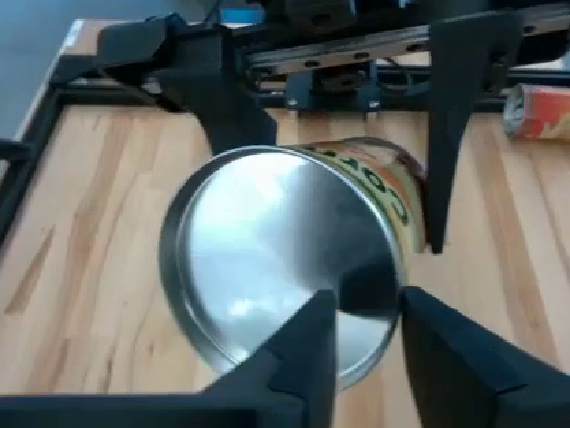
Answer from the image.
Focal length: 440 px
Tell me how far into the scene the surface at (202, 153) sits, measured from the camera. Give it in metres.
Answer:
Around 0.57 metres
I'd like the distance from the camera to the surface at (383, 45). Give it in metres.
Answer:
Around 0.17 metres
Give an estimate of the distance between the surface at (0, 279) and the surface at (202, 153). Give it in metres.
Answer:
Around 0.26 metres
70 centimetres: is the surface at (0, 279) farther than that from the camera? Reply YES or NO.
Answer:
NO
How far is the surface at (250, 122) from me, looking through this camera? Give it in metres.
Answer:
Around 0.18 metres
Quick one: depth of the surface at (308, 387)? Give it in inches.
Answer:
Around 2 inches
